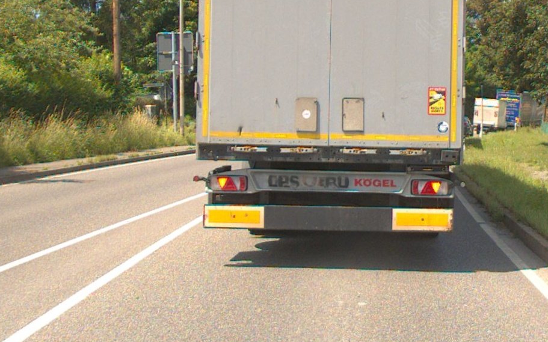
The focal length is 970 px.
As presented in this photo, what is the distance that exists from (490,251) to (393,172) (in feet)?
5.19

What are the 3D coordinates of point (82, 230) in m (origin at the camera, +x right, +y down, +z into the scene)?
(-2.32, 0.69, 12.24)

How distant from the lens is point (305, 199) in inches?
386

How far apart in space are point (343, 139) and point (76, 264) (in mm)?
2848

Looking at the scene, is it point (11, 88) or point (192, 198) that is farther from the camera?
point (11, 88)

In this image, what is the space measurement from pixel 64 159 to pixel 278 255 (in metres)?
16.4

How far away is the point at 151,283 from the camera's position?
8912 millimetres

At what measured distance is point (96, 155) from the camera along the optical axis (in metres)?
27.4

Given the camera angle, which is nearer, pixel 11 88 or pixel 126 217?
pixel 126 217

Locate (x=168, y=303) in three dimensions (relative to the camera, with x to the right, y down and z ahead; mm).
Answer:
(-811, 983, 7769)

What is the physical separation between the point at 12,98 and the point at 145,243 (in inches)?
600

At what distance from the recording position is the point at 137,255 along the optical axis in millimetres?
10171

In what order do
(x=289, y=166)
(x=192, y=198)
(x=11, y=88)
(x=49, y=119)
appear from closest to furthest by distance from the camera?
1. (x=289, y=166)
2. (x=192, y=198)
3. (x=11, y=88)
4. (x=49, y=119)

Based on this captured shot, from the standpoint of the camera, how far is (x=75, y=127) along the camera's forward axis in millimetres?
26739

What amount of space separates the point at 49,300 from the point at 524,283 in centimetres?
404

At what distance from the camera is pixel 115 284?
8472 mm

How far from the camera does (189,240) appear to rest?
1140 centimetres

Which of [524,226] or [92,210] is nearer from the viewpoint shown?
[524,226]

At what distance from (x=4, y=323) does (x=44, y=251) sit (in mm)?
3595

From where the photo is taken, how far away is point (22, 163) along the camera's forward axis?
2314 cm

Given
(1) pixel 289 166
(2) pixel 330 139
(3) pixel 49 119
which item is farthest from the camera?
(3) pixel 49 119

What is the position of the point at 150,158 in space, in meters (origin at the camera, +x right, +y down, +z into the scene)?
(-3.46, -0.34, 27.79)

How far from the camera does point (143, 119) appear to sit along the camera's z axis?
32.9 meters
